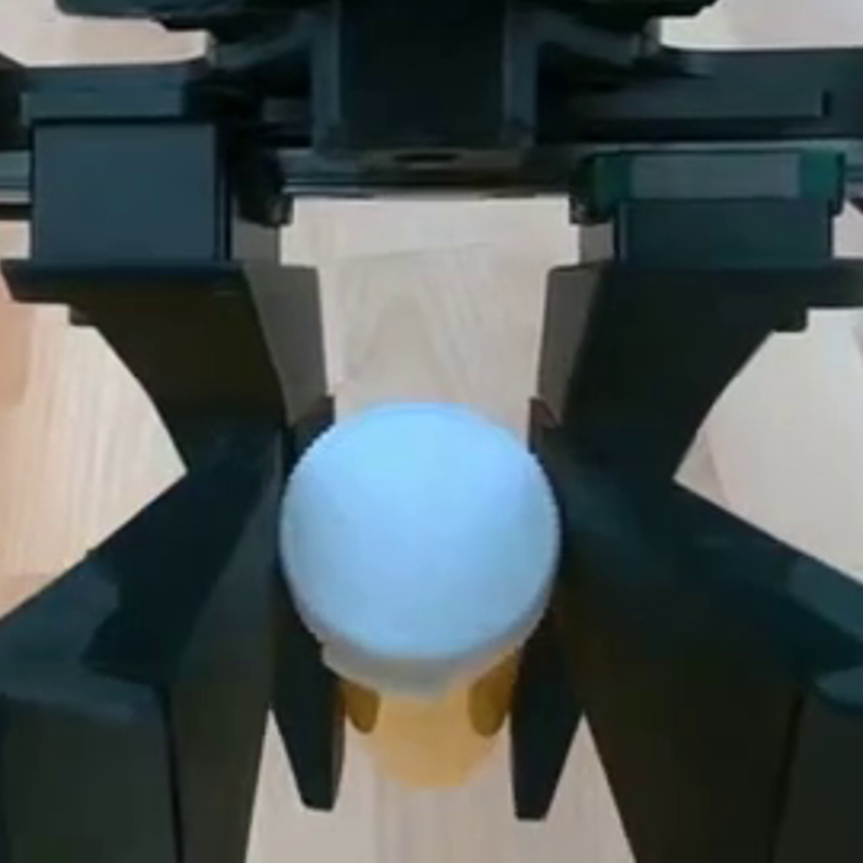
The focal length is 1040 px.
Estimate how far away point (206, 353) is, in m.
0.118
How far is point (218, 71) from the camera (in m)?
0.111
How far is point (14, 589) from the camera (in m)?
0.266
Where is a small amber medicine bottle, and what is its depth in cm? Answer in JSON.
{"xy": [417, 551], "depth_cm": 9.3}
